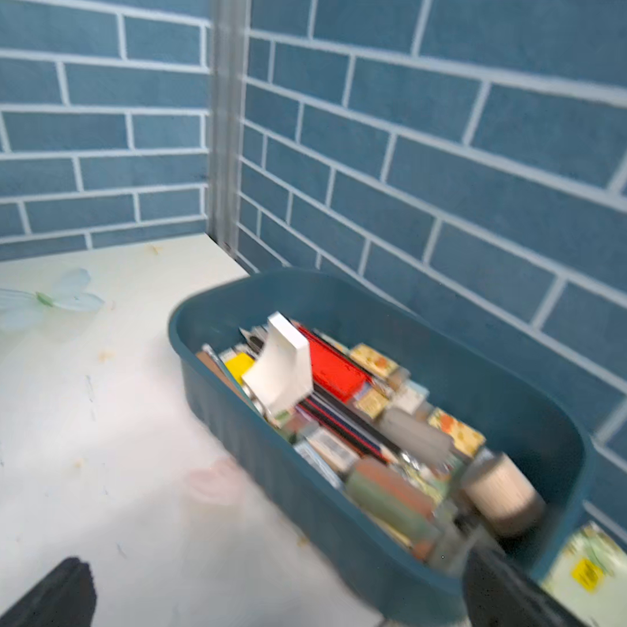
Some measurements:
* **side offset from the gripper to the picture book at (x=608, y=592):** Right by 0.18 m
* **tool tip to the picture book at (x=608, y=592) along axis:** 0.07 m
* **the picture book at (x=608, y=592) vert. offset from the tool axis, wrist cam:** Down by 0.12 m
